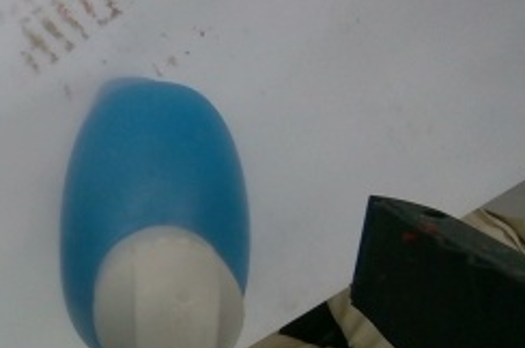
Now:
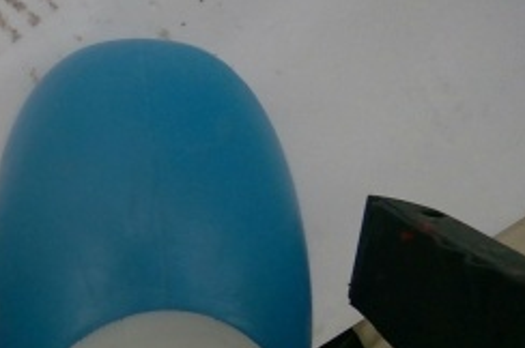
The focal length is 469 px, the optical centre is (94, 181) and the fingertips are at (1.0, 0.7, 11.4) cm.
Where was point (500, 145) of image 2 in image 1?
[444, 155]
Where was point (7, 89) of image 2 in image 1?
[46, 100]
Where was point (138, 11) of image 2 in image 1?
[152, 42]
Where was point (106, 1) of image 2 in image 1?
[127, 33]
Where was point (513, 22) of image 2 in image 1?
[452, 57]
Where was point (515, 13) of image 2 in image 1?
[453, 51]
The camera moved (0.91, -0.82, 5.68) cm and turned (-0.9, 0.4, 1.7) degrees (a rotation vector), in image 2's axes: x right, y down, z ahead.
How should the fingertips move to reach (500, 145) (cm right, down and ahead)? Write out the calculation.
Same point in image 1: (444, 155)
Lens distortion: small
Corrected for the turn = (444, 155) rotated by (0.9, -0.4, -1.7) degrees = (438, 137)
Parallax in x = 438 - 500 = -62 px
Pixels from centre = 438 - 94 = 344 px
Depth = (focal length * move right - pixels from centre * move ahead) / parallax = (469 * 0.91 - 344 * 5.68) / (-62) = (426.79 - 1953.92) / (-62) = -1527.13 / (-62) = 24.6 cm
Right of the camera: about 21.5 cm
Down from the camera: about -1.9 cm
From the fingertips = (right, down, depth) - fingertips = (21.5, -1.9, 24.6) - (1.0, 0.7, 11.4) = (20.5, -2.6, 13.2) cm
Between the fingers? no
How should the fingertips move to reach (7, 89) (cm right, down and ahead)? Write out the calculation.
Same point in image 1: (46, 100)
Lens distortion: small
Corrected for the turn = (46, 100) rotated by (0.9, -0.4, -1.7) degrees = (40, 94)
Parallax in x = 40 - 7 = 33 px
Pixels from centre = 40 - 94 = -54 px
Depth = (focal length * move right - pixels from centre * move ahead) / parallax = (469 * 0.91 - (-54) * 5.68) / 33 = (426.79 - (-306.72)) / 33 = 733.51 / 33 = 22.2 cm
Right of the camera = (x - centre x) * depth / focal length = (7 - 94) * 22.2 / 469 = -4.1 cm
Down from the camera = (y - centre y) * depth / focal length = (89 - 181) * 22.2 / 469 = -4.4 cm
From the fingertips = (right, down, depth) - fingertips = (-4.1, -4.4, 22.2) - (1.0, 0.7, 11.4) = (-5.1, -5.1, 10.8) cm
Between the fingers? no
